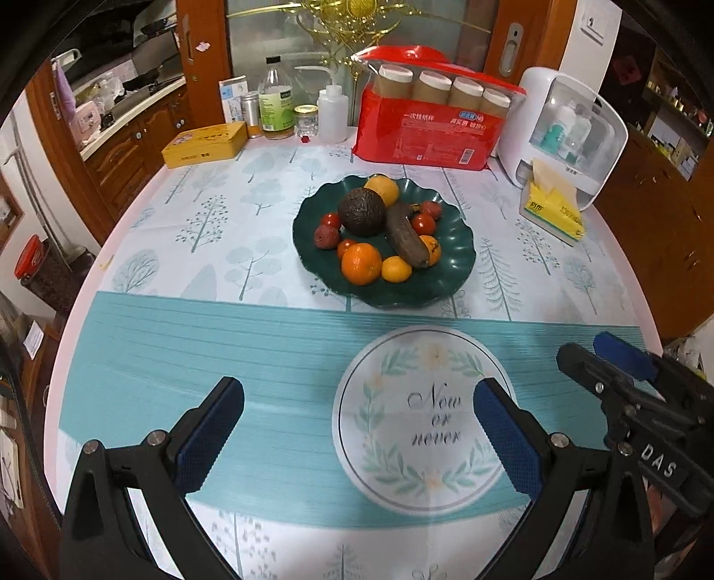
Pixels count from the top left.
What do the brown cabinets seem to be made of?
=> They seem to be made of wood.
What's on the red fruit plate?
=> The plate is dark green; it holds fruit and vegetables.
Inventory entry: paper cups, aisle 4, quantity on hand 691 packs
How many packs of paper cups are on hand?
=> There are 691 packs of paper cups on hand.
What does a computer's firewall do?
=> Filters network traffic
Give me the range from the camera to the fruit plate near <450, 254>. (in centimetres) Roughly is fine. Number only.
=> 35
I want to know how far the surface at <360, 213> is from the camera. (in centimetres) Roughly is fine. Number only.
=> 31
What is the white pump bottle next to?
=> It is next to a small jar, near the back edge of the table.
